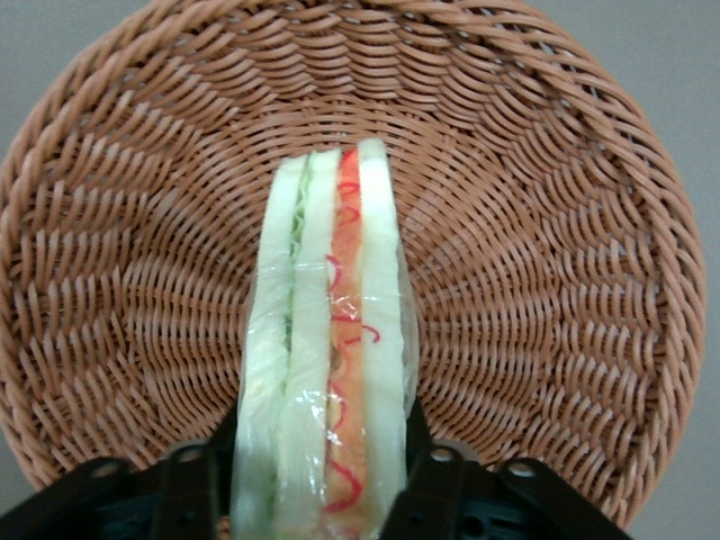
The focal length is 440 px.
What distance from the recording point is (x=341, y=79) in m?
0.187

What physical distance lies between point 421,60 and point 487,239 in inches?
3.33

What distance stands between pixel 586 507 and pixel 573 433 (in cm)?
12.8

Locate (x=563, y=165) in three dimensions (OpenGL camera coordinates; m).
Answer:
(0.083, 0.046, -0.180)

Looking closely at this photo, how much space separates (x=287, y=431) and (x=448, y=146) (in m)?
0.144

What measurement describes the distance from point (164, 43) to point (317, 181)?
0.072 meters

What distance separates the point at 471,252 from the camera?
0.207 meters

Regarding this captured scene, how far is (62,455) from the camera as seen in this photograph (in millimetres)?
196

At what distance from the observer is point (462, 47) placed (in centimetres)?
16.0

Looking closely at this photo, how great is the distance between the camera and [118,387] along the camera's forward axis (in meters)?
0.222

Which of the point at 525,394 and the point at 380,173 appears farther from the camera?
the point at 525,394

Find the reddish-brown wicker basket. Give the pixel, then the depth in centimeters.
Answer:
(125, 249), 21.2 centimeters

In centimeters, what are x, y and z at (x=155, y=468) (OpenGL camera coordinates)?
(-5.4, -5.0, -11.3)

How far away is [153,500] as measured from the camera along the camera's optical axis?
100 millimetres

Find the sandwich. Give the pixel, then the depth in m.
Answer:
[332,360], 0.127 m

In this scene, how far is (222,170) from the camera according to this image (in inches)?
8.02

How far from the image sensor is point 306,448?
0.115m

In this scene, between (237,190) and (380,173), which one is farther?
(237,190)

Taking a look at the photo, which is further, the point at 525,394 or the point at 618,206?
the point at 525,394
